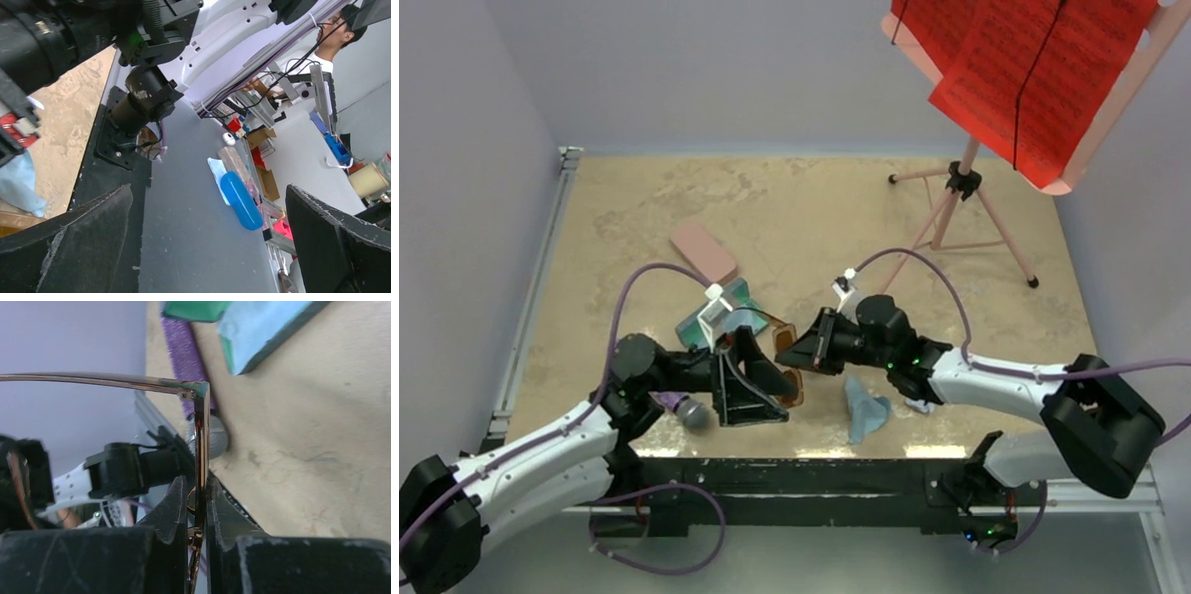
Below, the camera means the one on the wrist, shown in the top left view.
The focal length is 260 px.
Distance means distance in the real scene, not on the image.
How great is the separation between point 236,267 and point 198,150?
30.1 cm

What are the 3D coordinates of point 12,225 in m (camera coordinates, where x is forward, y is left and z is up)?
(0.300, 0.195, -0.085)

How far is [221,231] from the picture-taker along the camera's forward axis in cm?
56.9

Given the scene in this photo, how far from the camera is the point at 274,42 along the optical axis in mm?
694

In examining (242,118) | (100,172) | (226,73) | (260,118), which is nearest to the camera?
(100,172)

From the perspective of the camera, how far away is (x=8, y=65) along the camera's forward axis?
159mm

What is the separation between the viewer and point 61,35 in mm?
182

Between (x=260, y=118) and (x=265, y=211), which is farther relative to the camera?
(x=260, y=118)

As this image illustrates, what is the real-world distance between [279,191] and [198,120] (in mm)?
2140

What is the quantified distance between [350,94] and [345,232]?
10.564 feet

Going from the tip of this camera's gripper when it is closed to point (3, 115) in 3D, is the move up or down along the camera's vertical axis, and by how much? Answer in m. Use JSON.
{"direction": "up", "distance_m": 0.042}

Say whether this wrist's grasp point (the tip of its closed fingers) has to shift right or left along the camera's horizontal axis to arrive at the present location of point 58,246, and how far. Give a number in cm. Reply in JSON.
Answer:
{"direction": "left", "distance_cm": 4.9}

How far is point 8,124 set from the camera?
14.9 cm

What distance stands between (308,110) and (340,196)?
1059 mm

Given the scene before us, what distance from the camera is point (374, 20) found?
2.226ft

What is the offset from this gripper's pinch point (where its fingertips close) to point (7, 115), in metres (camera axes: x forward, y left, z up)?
(0.002, 0.107, 0.042)

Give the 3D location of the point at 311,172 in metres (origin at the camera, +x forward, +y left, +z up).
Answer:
(2.534, -1.169, -0.255)

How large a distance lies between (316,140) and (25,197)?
9.041ft

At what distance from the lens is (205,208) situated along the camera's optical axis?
57.3 centimetres

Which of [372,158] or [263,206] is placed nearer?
[263,206]

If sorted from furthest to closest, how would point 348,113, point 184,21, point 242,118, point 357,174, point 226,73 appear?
point 348,113
point 357,174
point 242,118
point 226,73
point 184,21

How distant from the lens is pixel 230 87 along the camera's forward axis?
787 millimetres

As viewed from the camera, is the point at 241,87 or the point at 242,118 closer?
the point at 241,87

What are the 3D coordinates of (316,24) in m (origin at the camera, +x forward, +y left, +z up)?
(0.640, -0.308, 0.313)

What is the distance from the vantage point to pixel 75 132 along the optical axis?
438 millimetres

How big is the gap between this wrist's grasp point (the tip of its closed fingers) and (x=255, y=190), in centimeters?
66.6

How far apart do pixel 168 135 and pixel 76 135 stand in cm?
23.0
